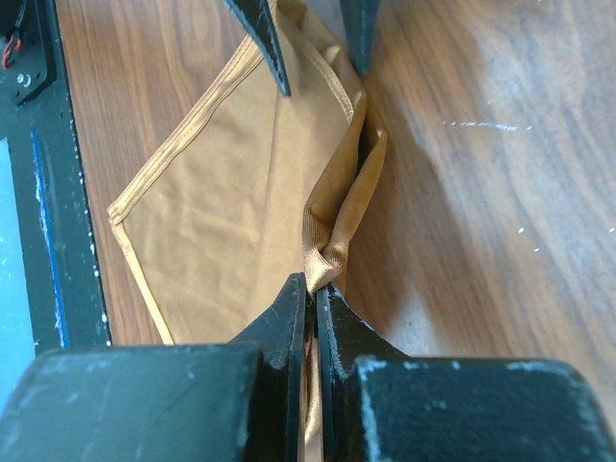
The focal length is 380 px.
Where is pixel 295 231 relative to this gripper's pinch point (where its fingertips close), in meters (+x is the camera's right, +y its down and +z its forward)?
(-0.011, -0.021, 0.096)

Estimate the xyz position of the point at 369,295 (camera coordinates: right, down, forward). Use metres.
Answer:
(0.032, 0.035, 0.227)

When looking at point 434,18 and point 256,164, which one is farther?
point 256,164

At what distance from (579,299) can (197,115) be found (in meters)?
0.278

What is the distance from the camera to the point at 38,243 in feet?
1.263

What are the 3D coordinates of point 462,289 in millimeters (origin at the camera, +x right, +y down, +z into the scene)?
(79, 28, 203)

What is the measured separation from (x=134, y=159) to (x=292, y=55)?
6.92 inches

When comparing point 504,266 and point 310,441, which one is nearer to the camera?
point 504,266

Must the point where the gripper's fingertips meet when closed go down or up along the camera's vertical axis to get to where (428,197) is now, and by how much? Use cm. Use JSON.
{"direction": "up", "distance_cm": 4.0}

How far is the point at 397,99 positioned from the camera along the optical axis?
0.223 m

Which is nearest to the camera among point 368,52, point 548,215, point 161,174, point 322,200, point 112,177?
point 322,200

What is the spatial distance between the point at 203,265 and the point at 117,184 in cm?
12.8

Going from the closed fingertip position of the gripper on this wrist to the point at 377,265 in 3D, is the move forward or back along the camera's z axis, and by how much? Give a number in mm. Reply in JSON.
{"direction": "forward", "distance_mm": 75}

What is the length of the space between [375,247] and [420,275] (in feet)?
0.100

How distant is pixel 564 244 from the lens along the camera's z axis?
0.182m

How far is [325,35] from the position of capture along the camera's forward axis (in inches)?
9.37

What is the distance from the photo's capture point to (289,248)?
0.814 ft

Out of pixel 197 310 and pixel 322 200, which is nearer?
pixel 322 200

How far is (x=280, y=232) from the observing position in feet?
0.826

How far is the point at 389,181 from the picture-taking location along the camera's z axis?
8.79 inches

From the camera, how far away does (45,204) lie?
0.385 meters

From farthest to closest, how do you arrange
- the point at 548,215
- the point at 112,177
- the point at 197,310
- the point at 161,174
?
the point at 112,177
the point at 161,174
the point at 197,310
the point at 548,215

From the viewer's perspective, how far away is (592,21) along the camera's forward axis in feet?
0.591

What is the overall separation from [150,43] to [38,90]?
16.5cm

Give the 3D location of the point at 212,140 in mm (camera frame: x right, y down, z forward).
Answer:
(-79, -74, 287)

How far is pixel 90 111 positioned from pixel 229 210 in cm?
20.5

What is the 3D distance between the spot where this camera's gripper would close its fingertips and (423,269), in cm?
8.9
